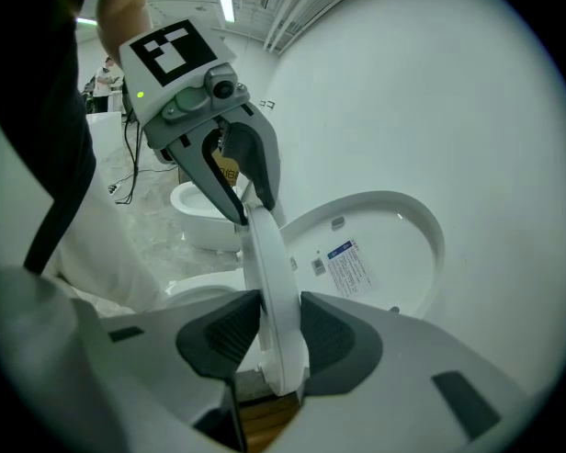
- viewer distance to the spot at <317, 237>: 17 in
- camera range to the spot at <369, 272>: 12 in
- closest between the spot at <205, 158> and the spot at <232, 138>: The spot at <205, 158>
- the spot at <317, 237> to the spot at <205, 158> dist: 15 in
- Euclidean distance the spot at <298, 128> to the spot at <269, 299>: 45 in
